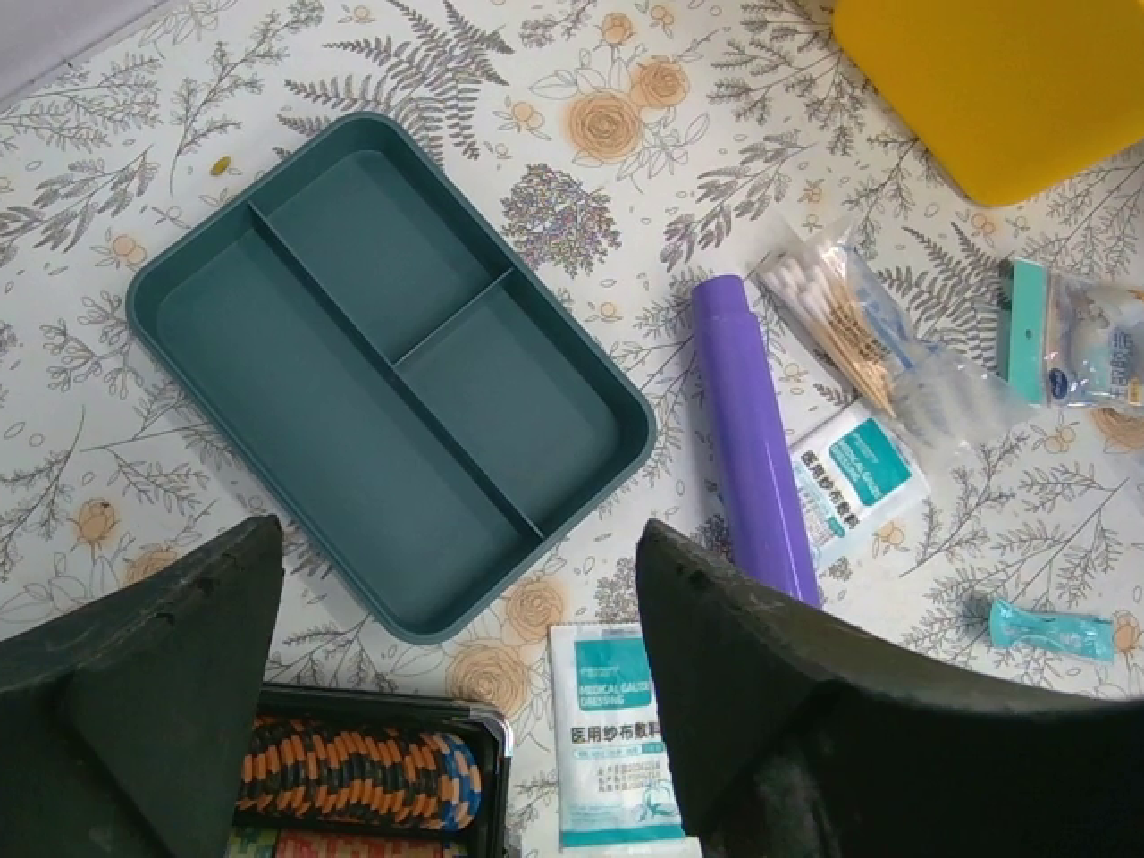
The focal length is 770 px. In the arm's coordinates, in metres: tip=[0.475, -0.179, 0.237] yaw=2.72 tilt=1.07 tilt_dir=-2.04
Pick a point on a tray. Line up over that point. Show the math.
Tray: pixel (367, 340)
Where the gripper would land: (423, 565)
Error right in the image ~ -0.028 m
Error up in the image ~ 0.101 m
Image right, in the arm's axes = (cos(yaw), sin(yaw)) = (cos(2.72), sin(2.72)) = (-0.912, 0.409)
Image up, in the arm's axes = (-sin(yaw), cos(yaw)) = (-0.409, -0.912)
Move = error right * image right + error up * image up = -0.028 * (-0.912, 0.409) + 0.101 * (-0.409, -0.912) = (-0.016, -0.104) m
Goal = tip + move = (0.475, -0.179) + (-0.016, -0.104) = (0.459, -0.283) m
Length of the move = sqrt((-0.016)**2 + (-0.104)**2) = 0.105 m
Already lined up (within 0.02 m)? 0.105 >= 0.02, so no
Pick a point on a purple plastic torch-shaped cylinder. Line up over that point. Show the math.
Purple plastic torch-shaped cylinder: pixel (762, 504)
Where the gripper would land: (423, 565)
Error right in the image ~ 0.153 m
Error up in the image ~ 0.026 m
Image right, in the arm's axes = (cos(yaw), sin(yaw)) = (cos(2.72), sin(2.72)) = (-0.912, 0.409)
Image up, in the arm's axes = (-sin(yaw), cos(yaw)) = (-0.409, -0.912)
Move = error right * image right + error up * image up = 0.153 * (-0.912, 0.409) + 0.026 * (-0.409, -0.912) = (-0.150, 0.039) m
Goal = tip + move = (0.475, -0.179) + (-0.150, 0.039) = (0.325, -0.140) m
Length of the move = sqrt((-0.150)**2 + 0.039**2) = 0.155 m
Already lined up (within 0.02 m)? 0.155 >= 0.02, so no
